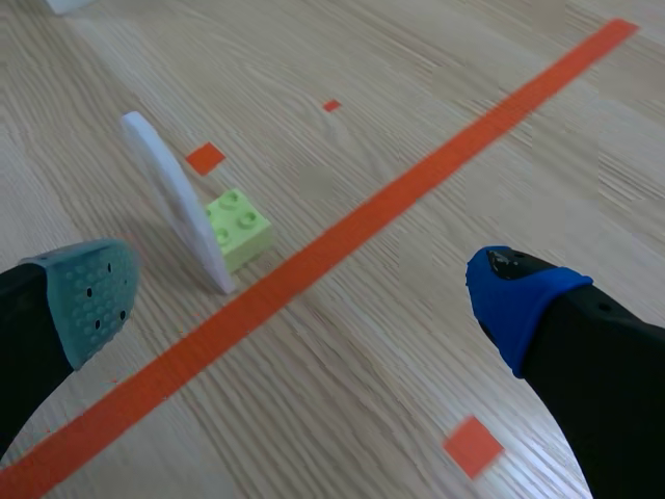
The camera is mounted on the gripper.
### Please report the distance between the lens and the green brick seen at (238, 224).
20.8 cm, roughly.

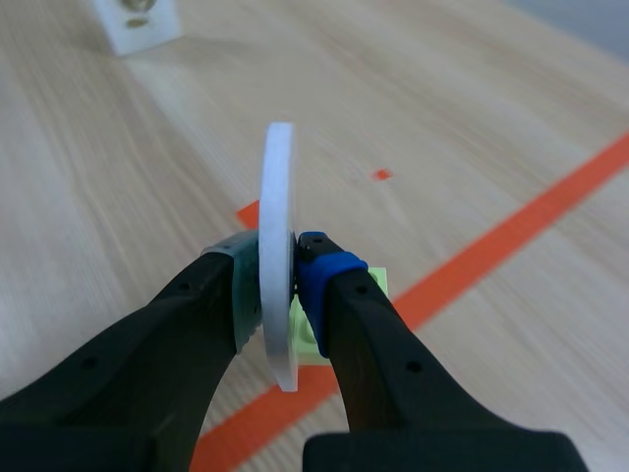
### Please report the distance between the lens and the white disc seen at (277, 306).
9.7 cm, roughly.

